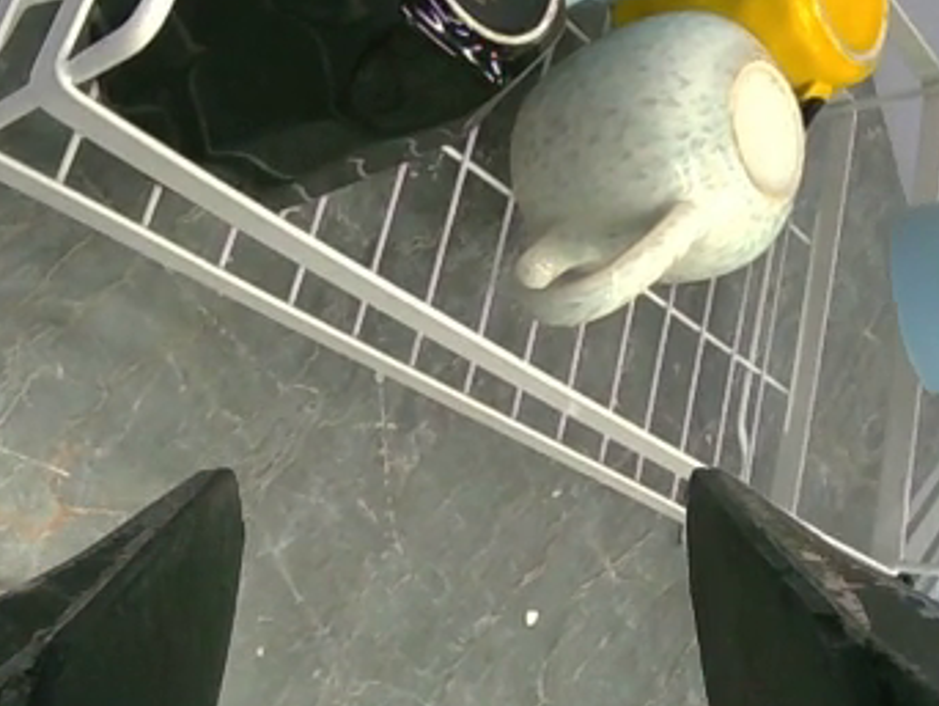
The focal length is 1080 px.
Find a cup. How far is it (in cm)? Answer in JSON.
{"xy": [657, 155], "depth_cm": 35.1}
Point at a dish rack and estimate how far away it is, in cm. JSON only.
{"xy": [657, 380], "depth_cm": 53.6}
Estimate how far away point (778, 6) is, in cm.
40.3
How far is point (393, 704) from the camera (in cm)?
40.4
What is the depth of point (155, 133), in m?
0.30
